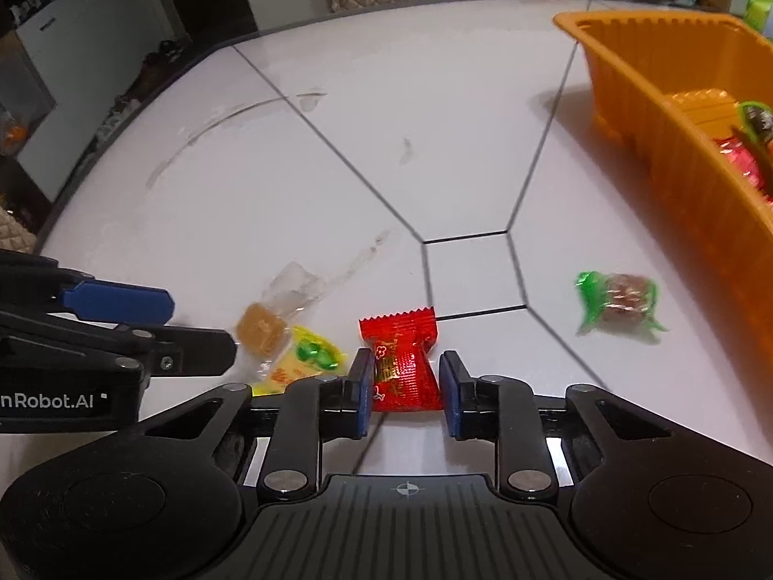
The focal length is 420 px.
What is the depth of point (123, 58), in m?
1.908
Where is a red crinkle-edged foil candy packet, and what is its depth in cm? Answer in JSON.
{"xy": [401, 360], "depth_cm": 14.5}
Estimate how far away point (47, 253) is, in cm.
26.7
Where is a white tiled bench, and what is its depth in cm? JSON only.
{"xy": [297, 187], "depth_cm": 25.6}
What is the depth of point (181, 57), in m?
2.204
